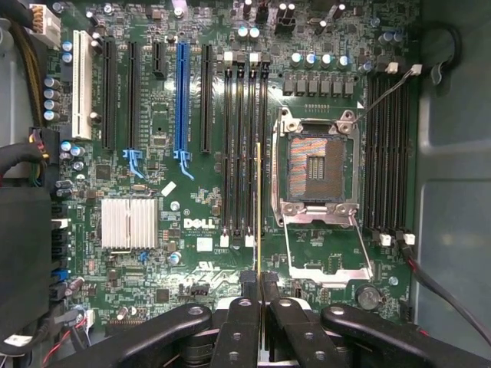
- Assuming x increases rightward, does the heatsink have a larger x-coordinate than the image's centre pixel?
(a) yes (b) no
- b
- Would the left-right distance between the CPU socket and the heatsink start shrinking if the CPU socket rolled toward the right of the picture?
(a) no (b) yes
- a
